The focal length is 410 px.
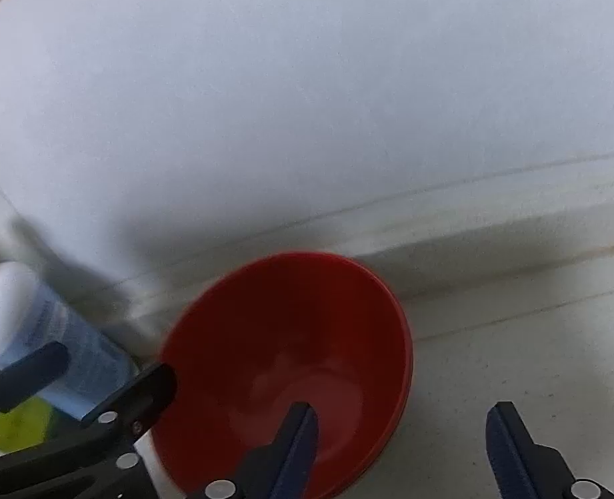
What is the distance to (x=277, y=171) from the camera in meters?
0.185

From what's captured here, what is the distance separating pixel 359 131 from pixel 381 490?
152 mm

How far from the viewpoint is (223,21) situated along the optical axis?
5.45 inches

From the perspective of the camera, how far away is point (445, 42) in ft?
0.455

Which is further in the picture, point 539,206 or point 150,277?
point 150,277

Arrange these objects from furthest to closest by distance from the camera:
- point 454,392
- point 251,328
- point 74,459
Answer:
point 251,328, point 454,392, point 74,459

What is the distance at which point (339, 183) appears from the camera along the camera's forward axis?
18.9cm

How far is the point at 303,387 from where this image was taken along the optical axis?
0.599ft

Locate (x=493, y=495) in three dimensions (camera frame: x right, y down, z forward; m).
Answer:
(0.070, 0.098, 0.129)

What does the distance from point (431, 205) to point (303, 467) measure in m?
0.134

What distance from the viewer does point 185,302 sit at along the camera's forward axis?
22.8 centimetres

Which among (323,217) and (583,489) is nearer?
(583,489)

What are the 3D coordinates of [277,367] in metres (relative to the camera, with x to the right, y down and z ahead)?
(-0.015, 0.055, 0.188)

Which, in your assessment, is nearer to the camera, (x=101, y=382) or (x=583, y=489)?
(x=583, y=489)

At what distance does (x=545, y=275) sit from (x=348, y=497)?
0.150m

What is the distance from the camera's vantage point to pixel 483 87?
0.491 feet

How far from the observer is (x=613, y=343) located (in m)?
0.149

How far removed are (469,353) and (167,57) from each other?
0.187 metres

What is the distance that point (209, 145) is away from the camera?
177 mm

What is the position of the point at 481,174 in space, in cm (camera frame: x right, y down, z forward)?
(8.0, -3.7, 17.9)

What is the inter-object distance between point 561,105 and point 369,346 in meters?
0.136

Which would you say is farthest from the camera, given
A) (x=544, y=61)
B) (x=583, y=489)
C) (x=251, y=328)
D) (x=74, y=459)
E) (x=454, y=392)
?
(x=251, y=328)

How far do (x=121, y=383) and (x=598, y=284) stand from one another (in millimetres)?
287
